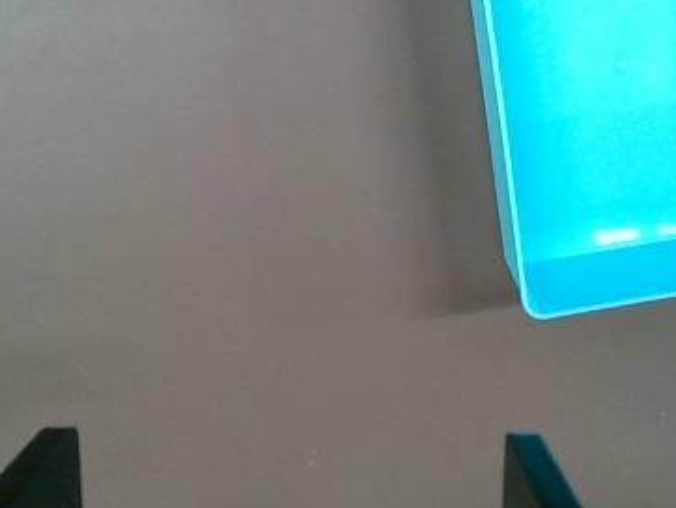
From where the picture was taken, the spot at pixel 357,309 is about 62.7 cm away.
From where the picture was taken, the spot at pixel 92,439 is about 65.9 cm away.
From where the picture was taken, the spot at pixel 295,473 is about 66.5 cm away.
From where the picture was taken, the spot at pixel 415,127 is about 58.8 cm away.
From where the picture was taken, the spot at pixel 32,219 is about 61.0 cm away.
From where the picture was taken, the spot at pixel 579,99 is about 58.2 cm away.
